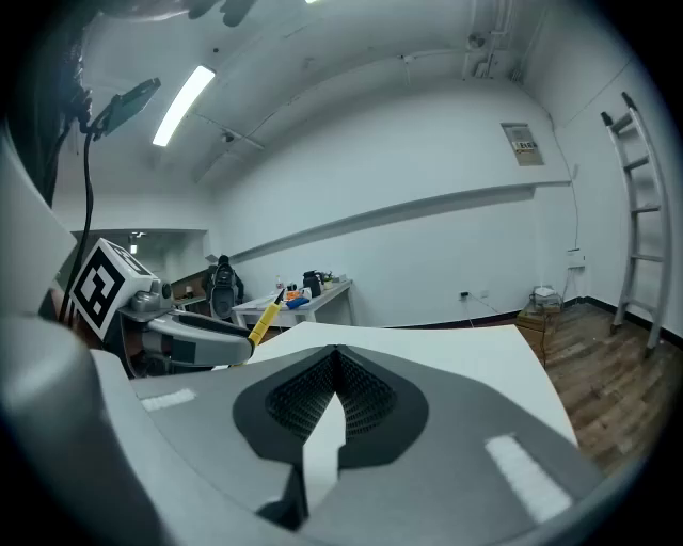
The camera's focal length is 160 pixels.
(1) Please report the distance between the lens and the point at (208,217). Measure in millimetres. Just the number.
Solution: 2700
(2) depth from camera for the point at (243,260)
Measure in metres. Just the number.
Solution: 2.658
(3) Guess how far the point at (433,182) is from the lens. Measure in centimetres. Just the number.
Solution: 137.7
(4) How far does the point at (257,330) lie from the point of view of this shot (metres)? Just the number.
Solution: 0.165
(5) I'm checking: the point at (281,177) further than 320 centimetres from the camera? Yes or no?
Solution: No
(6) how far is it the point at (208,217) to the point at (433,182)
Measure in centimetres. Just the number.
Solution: 394.0
